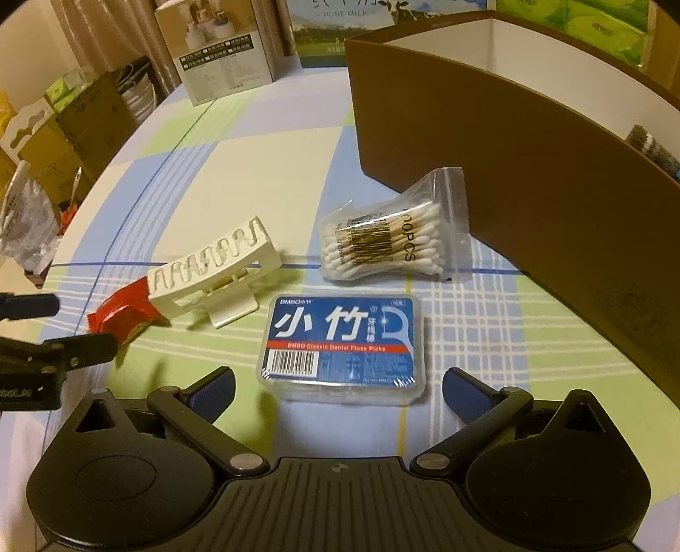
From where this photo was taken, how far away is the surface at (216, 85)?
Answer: 376 mm.
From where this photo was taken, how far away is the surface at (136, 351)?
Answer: 205 mm.
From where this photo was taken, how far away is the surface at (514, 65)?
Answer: 259 mm.
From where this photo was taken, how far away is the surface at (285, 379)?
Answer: 153 mm.
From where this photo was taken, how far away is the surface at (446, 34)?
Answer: 205 mm.
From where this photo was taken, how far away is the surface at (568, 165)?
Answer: 114 mm.
